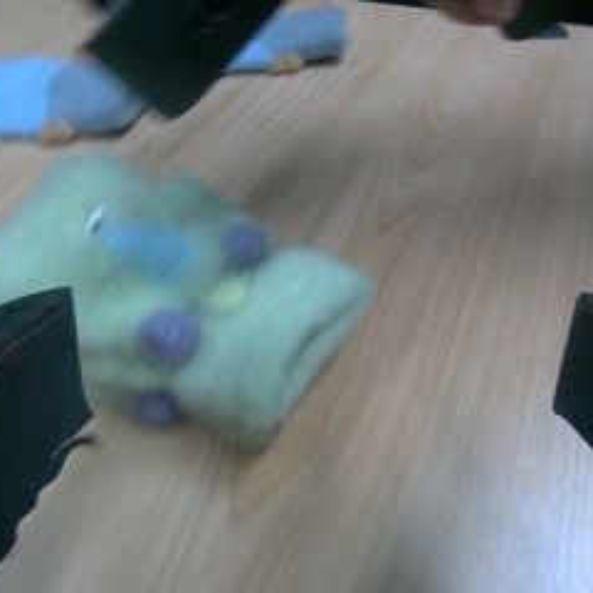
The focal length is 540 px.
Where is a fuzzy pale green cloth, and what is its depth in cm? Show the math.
Location: (221, 315)
Opposite edges: (10, 218), (309, 382)
Apparent size = sqrt((309 - 10)^2 + (382 - 218)^2) = 341 px
Physical size ≈ 10.2 cm
Depth = focal length * physical size / apparent size = 540 * 10.2 / 341 = 16.2 cm
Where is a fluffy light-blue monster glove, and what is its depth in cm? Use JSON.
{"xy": [45, 100], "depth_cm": 29.1}
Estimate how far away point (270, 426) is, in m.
0.150
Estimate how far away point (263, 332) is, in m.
0.159
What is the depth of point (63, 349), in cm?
8.4
